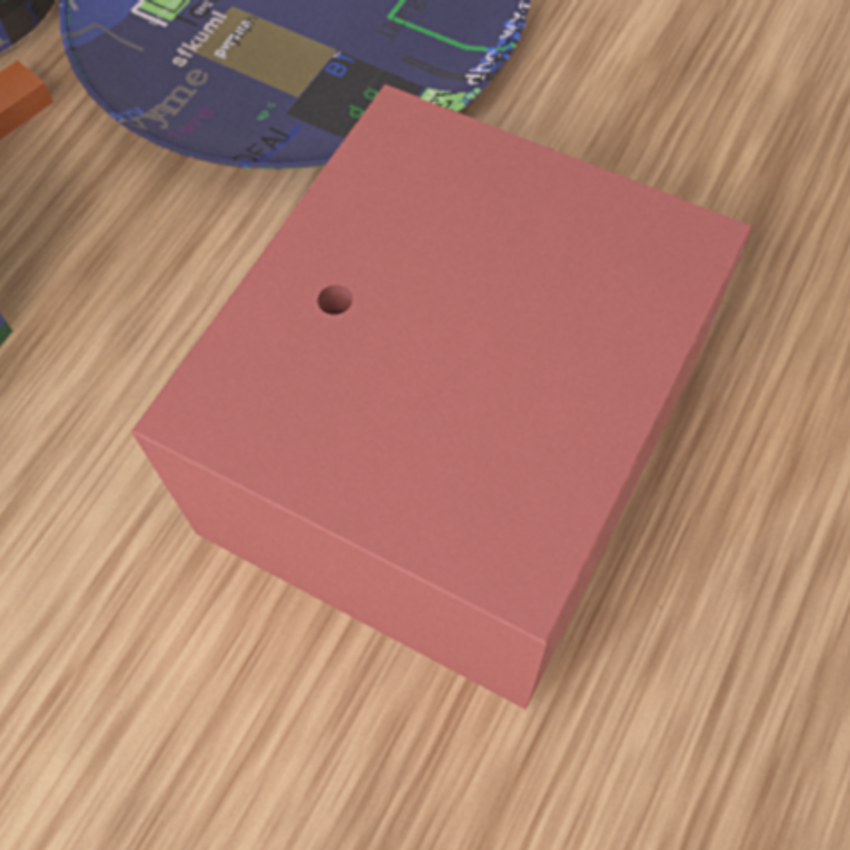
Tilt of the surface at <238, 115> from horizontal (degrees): 0
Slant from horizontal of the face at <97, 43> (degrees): 23
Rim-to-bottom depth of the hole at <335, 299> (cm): 1
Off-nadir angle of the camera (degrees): 27
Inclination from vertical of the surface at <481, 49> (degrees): 69
